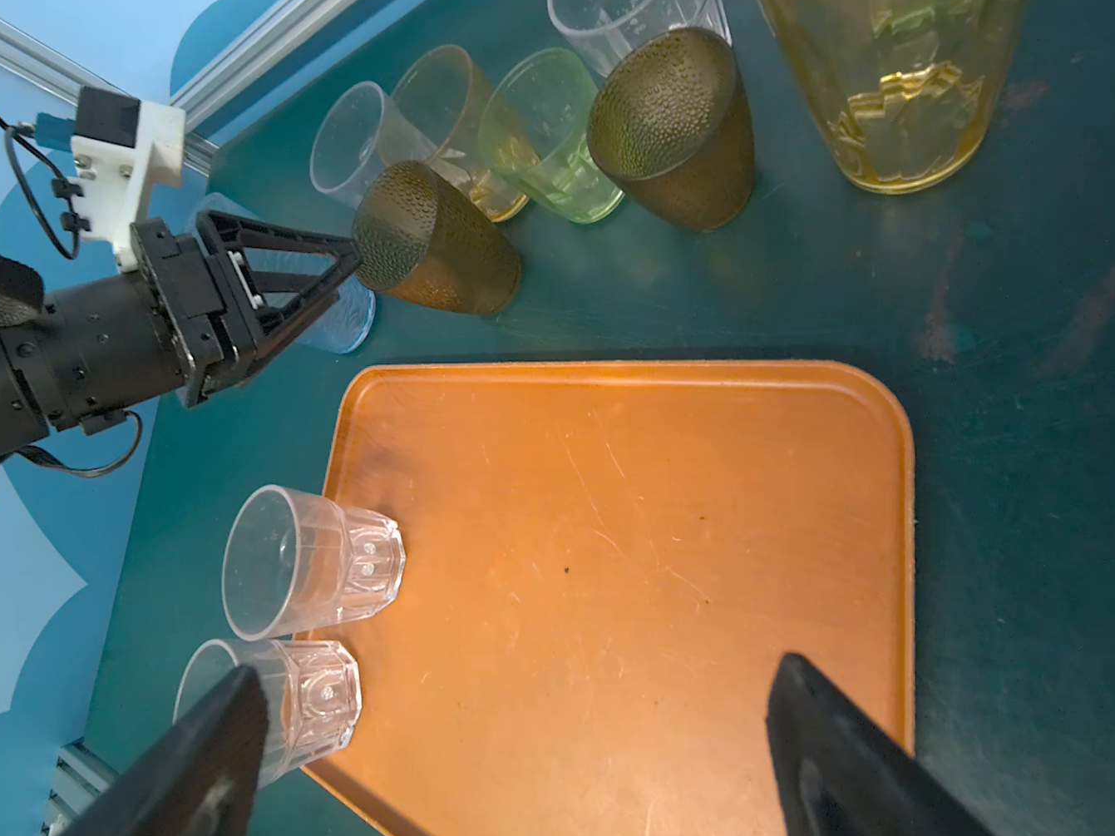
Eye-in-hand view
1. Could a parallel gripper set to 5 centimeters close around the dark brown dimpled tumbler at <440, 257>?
no
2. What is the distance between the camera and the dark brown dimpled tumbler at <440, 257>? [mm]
about 319 millimeters
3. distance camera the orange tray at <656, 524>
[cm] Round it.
about 29 centimeters
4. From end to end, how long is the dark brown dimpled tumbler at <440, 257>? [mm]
about 111 millimeters
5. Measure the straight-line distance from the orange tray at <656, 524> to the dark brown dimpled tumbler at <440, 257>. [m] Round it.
about 0.18 meters
